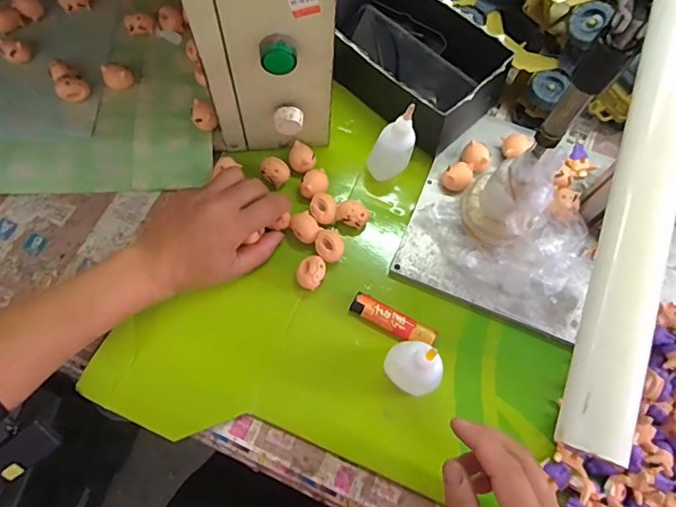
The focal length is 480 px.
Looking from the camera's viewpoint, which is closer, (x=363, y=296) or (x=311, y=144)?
(x=363, y=296)

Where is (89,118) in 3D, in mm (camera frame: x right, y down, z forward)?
(-257, -139, 493)

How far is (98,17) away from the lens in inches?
21.50

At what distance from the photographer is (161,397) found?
16.27 inches

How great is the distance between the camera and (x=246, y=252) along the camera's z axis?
17.16 inches

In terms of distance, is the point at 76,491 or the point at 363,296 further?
the point at 76,491

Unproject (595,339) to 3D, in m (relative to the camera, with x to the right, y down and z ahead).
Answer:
(0.081, 0.027, 0.154)

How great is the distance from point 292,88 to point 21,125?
298 mm

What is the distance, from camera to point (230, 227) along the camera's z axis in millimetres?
408

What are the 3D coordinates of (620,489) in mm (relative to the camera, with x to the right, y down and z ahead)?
(221, 185, 387)

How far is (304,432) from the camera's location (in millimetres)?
413

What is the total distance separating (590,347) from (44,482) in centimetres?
86.5

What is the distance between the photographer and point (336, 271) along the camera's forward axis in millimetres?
453

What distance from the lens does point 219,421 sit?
0.411 meters

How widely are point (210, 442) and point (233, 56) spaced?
0.317 meters

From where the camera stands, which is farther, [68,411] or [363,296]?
[68,411]

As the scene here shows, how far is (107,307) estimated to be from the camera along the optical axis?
1.249 ft

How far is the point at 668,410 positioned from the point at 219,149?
1.544 ft

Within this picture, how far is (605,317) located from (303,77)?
31.8 cm

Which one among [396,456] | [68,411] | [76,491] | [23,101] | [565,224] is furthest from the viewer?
[76,491]

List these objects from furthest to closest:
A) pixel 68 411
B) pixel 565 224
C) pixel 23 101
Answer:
1. pixel 68 411
2. pixel 23 101
3. pixel 565 224

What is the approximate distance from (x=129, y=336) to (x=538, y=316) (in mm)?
367

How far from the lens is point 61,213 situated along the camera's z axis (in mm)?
472
